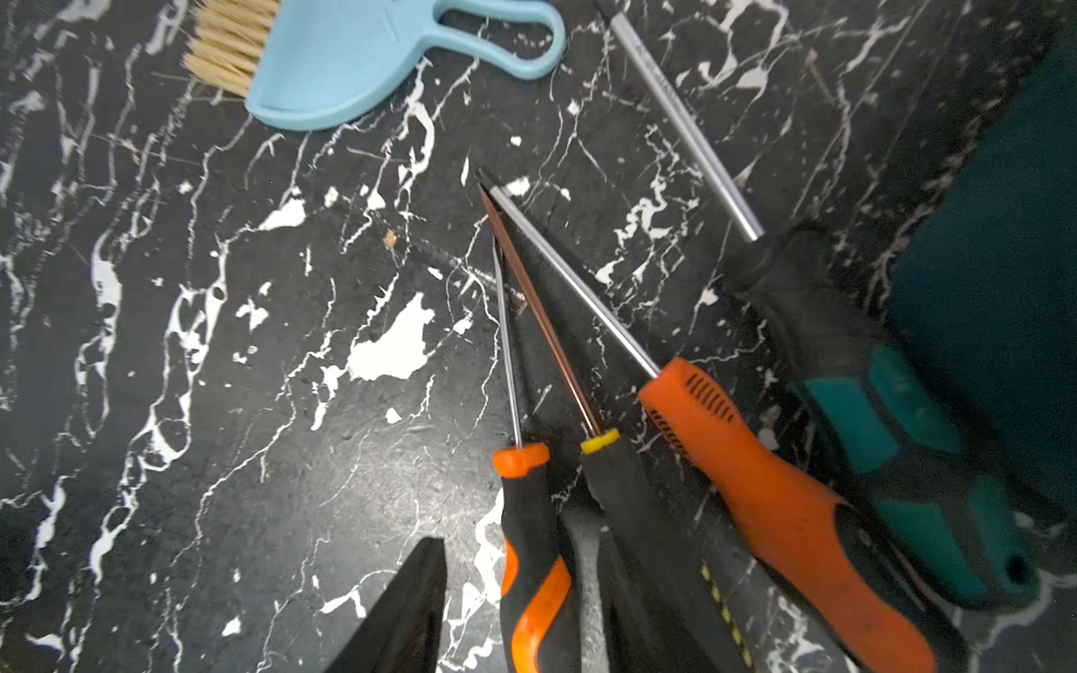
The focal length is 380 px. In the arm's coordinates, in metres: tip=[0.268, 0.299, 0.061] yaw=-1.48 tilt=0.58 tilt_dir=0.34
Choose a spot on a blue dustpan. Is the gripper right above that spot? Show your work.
Blue dustpan: at (342, 52)
Where the gripper would land: (538, 517)
Offset right in the picture ~ -0.086 m
Offset up in the picture ~ 0.170 m
Picture right, in the arm's axes = (cos(yaw), sin(yaw)) = (cos(-1.48), sin(-1.48)) = (0.091, -0.996)
Picture up, in the arm's axes = (-sin(yaw), cos(yaw)) = (0.996, 0.091)
Move = offset right * picture right + offset up * picture up = -0.086 * (0.091, -0.996) + 0.170 * (0.996, 0.091) = (0.161, 0.101) m
New position = tip + move = (0.268, 0.299) + (0.161, 0.101) = (0.429, 0.400) m
Distance to move = sqrt(0.161**2 + 0.101**2) = 0.190 m
Lined up (within 0.02 m)? 0.190 >= 0.02, so no
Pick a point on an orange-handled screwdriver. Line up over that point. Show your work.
Orange-handled screwdriver: at (802, 529)
Where the gripper would land: (538, 517)
Offset right in the picture ~ 0.073 m
Offset up in the picture ~ 0.004 m
Picture right, in the arm's axes = (cos(yaw), sin(yaw)) = (cos(-1.48), sin(-1.48)) = (0.091, -0.996)
Picture up, in the arm's axes = (-sin(yaw), cos(yaw)) = (0.996, 0.091)
Move = offset right * picture right + offset up * picture up = 0.073 * (0.091, -0.996) + 0.004 * (0.996, 0.091) = (0.011, -0.072) m
New position = tip + move = (0.268, 0.299) + (0.011, -0.072) = (0.279, 0.227) m
Distance to move = sqrt(0.011**2 + (-0.072)**2) = 0.073 m
Already lined up (within 0.02 m)? 0.073 >= 0.02, so no
